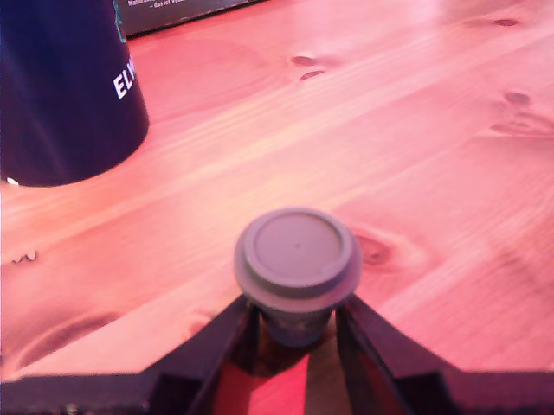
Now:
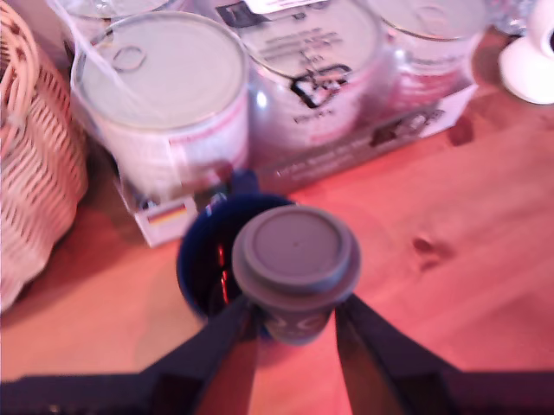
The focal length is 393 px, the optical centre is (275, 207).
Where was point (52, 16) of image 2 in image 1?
out of view
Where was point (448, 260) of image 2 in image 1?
[335, 68]
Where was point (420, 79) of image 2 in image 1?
out of view
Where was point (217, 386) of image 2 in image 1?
on the gripper
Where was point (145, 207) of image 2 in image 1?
out of view
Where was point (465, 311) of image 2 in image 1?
[359, 104]
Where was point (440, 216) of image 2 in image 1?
[322, 38]
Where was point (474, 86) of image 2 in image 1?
out of view
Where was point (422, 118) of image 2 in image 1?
out of view
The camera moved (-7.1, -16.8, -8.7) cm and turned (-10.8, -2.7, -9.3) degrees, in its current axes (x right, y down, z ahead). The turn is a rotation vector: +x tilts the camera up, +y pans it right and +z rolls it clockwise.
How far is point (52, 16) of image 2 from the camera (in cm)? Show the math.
Match in image 1: out of view, so can't triangulate
Estimated depth ~ 35.0 cm
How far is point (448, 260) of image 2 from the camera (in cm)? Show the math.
Match in image 1: (335, 68)
Lens distortion: small
Without the rotation = (335, 68) rotated by (10.8, 2.7, 9.3) degrees = (391, -9)
Parallax in y = -9 - 260 = -269 px
Pixels from centre = -9 - 207 = -216 px
Depth = (focal length * move down - pixels from centre * move ahead) / parallax = (393 * (-16.8) - (-216) * (-8.7)) / (-269) = (-6602.4 - 1879.2) / (-269) = -8481.6 / (-269) = 31.5 cm
